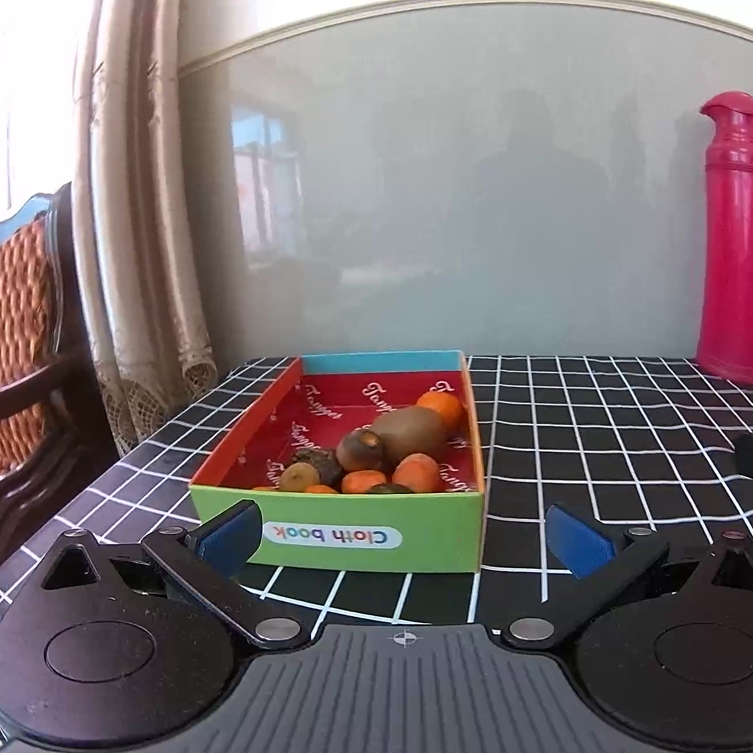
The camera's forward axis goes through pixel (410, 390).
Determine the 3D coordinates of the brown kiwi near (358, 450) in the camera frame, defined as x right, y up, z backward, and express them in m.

[-0.032, -0.035, -0.295]

